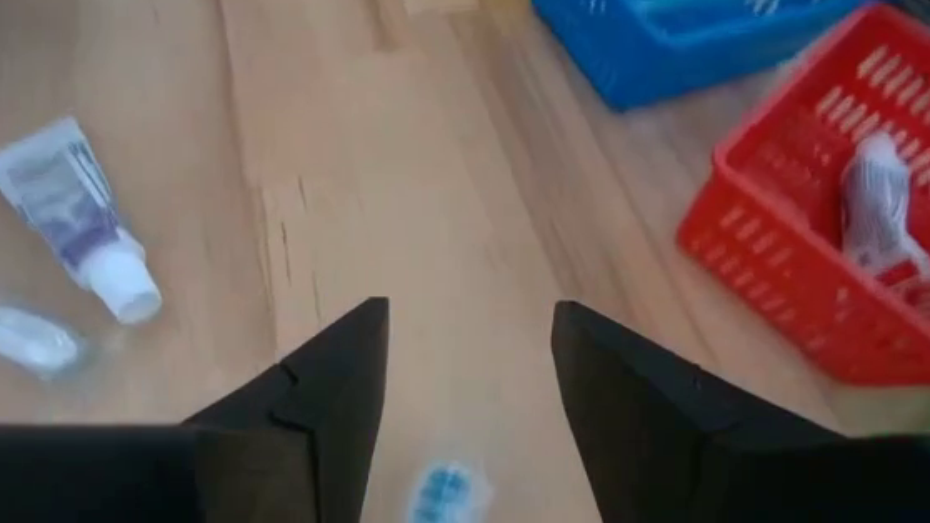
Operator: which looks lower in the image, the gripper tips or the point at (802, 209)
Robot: the gripper tips
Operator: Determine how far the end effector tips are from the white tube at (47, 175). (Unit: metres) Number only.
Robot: 0.183
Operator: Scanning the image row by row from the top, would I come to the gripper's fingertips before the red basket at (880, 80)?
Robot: no
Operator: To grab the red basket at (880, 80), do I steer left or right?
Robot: right
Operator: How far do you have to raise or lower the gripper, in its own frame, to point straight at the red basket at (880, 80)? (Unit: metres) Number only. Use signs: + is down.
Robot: -0.031
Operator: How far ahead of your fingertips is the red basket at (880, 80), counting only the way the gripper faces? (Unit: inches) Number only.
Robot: 6.8
